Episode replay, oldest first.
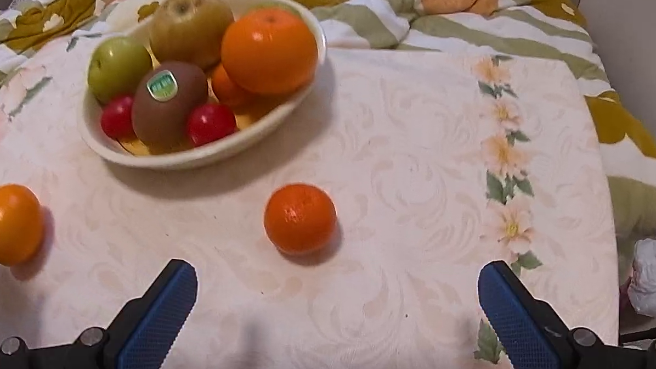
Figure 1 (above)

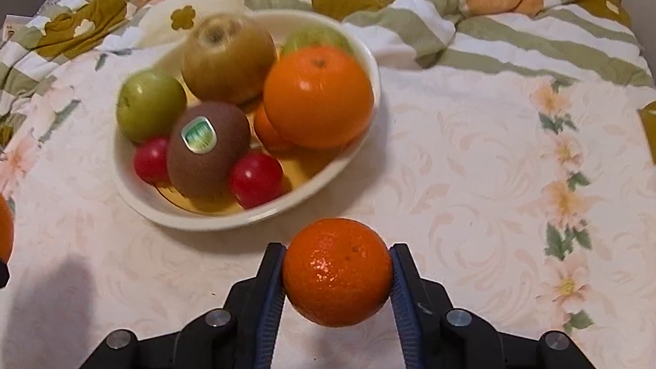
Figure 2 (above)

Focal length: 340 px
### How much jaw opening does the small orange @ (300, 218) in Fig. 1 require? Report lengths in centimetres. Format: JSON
{"result_cm": 3.7}

